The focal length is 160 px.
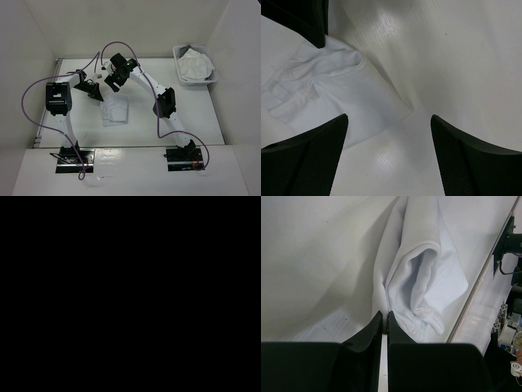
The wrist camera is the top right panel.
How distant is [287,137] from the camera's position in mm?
302

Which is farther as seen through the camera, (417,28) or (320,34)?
(417,28)

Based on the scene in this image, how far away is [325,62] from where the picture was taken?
23.0 centimetres

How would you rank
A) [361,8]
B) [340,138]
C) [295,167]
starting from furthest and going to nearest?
[361,8] → [340,138] → [295,167]

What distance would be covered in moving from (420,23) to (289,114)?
0.810 ft

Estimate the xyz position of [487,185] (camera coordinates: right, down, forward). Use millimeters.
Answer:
(36, 34, 62)

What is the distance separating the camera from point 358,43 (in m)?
0.244

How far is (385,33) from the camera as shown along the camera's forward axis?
0.238 m

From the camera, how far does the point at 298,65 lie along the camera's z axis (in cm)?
23.6

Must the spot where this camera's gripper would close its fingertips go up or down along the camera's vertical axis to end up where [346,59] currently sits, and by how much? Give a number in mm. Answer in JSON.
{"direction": "up", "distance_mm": 71}

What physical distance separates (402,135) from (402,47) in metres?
0.155

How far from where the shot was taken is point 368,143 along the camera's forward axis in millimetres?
302

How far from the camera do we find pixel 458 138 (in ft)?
0.289

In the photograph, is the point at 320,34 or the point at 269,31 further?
the point at 269,31

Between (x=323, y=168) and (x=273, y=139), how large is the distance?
0.930ft

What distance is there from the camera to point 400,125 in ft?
0.944

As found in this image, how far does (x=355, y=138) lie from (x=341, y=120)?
0.504 feet

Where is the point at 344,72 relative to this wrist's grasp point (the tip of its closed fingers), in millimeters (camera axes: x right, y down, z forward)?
(-65, -54, 75)

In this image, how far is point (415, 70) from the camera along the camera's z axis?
255mm

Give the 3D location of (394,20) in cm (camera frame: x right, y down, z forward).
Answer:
(-0.2, -11.1, 23.2)

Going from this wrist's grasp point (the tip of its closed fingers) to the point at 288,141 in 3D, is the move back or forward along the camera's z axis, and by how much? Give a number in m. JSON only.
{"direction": "back", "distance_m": 0.066}

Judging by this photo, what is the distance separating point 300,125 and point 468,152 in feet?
0.913

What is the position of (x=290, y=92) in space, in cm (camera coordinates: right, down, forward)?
(-16.6, -0.8, 25.1)

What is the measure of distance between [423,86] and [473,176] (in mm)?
203

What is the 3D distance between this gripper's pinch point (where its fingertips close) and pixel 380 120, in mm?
133

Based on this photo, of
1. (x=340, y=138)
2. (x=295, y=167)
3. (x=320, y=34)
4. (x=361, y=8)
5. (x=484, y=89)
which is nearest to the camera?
(x=295, y=167)

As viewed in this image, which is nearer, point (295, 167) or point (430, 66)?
point (295, 167)
